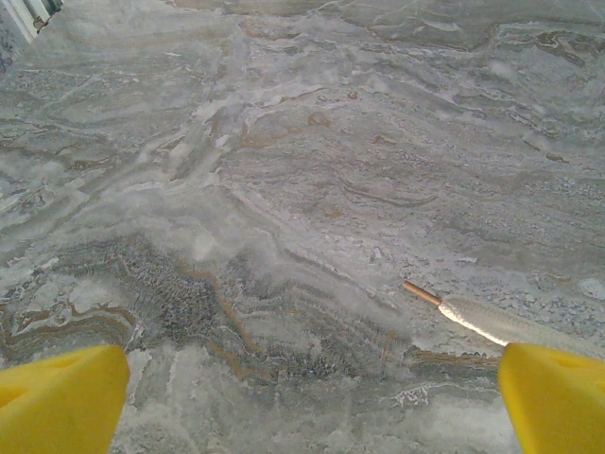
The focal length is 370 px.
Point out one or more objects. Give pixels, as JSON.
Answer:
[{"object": "thin white lace", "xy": [478, 322]}]

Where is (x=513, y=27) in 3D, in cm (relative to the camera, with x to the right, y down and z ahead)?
(16.7, -16.1, 29.5)

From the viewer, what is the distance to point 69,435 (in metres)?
0.074

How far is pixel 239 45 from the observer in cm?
28.8

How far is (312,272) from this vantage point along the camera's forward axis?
0.557ft

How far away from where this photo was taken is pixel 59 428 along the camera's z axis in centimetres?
7.1

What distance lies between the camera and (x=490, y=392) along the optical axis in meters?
0.138

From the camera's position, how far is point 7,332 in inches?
6.15

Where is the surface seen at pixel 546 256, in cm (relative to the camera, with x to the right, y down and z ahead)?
(11.2, 1.4, 17.1)

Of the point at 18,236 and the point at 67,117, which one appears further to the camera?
the point at 67,117

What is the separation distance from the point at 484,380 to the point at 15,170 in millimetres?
265

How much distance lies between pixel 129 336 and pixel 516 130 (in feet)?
0.776

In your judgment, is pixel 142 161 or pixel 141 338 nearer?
pixel 141 338

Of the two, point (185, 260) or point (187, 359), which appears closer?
point (187, 359)

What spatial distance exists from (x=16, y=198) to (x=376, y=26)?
28.0 cm

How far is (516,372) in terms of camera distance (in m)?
0.087

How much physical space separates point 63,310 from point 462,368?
0.170 meters

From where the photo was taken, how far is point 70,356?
0.084 metres
